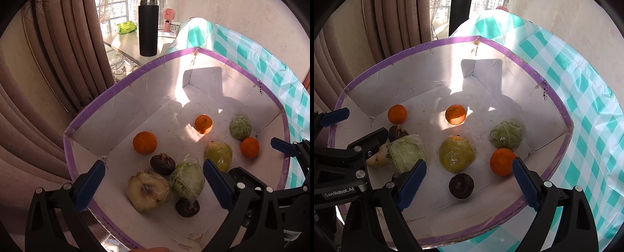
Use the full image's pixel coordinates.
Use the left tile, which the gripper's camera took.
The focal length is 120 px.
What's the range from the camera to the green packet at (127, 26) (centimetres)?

Around 57.6 cm.

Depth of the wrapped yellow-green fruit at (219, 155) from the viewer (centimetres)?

Looks like 18.5 cm.

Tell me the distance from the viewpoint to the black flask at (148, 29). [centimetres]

Close to 28.5 cm.

